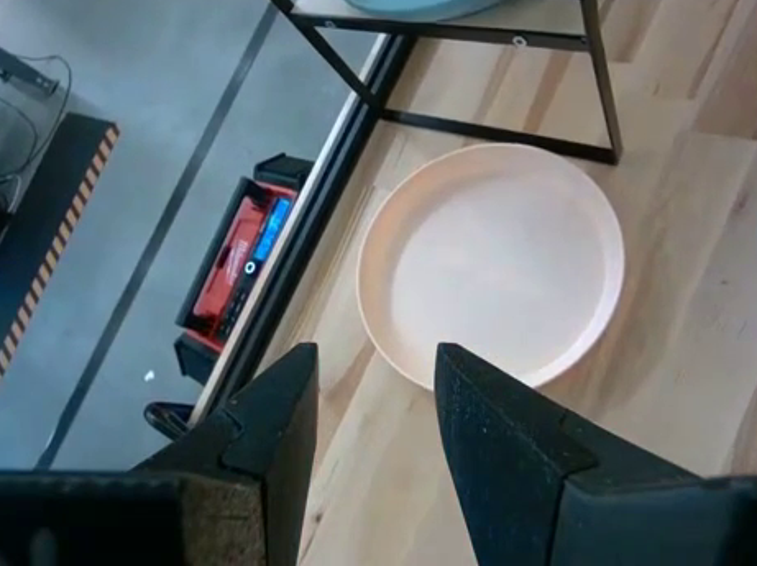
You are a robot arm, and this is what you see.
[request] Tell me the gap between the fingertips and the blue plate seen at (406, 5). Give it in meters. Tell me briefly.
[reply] My estimate: 0.247 m.
